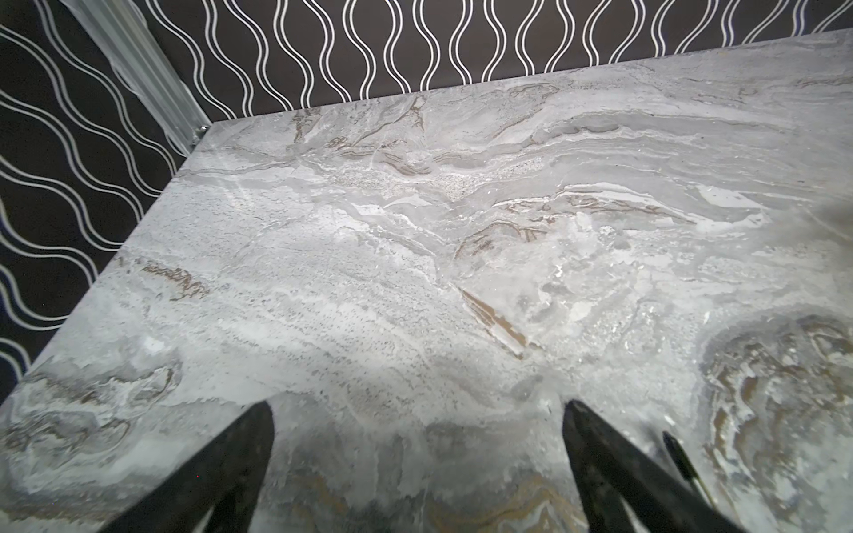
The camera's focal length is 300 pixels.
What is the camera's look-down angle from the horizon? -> 51 degrees
